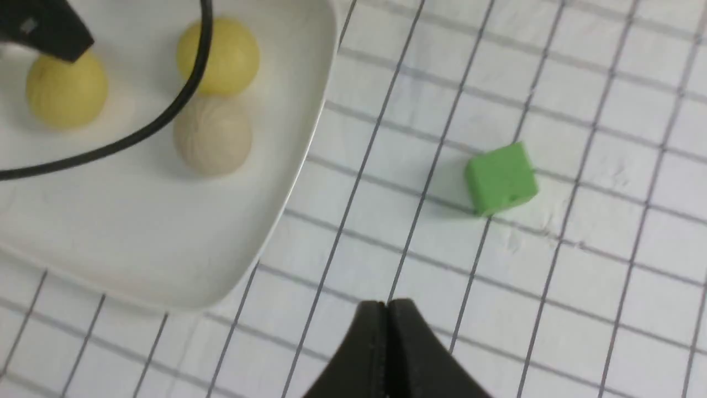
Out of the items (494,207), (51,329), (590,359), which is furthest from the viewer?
(51,329)

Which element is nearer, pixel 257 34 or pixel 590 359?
pixel 590 359

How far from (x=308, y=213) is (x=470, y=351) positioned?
0.14 meters

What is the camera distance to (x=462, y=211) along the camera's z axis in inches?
13.66

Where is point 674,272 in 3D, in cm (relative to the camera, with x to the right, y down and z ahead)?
(21.0, 4.5, 32.8)

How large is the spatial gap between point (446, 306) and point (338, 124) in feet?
0.49

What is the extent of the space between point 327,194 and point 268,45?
120 mm

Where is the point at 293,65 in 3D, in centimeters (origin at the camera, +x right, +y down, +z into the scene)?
(-4.4, -10.1, 36.6)

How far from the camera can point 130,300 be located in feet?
1.09

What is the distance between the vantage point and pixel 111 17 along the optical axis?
387 mm

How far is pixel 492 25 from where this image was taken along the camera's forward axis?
0.37 m

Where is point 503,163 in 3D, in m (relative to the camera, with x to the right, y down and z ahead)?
(0.094, -0.025, 0.313)

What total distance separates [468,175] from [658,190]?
13.0 centimetres

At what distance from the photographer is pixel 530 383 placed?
319 millimetres

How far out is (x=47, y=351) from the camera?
13.82 inches

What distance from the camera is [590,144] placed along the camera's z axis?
0.35 m

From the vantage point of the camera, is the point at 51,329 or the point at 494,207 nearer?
the point at 494,207

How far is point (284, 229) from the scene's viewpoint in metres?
0.35

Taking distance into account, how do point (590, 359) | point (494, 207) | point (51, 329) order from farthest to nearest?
point (51, 329), point (494, 207), point (590, 359)

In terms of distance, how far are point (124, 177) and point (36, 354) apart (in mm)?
137

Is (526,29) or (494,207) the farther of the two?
(526,29)

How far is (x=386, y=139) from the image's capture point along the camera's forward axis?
36.1 centimetres

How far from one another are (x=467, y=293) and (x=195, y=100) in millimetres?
222
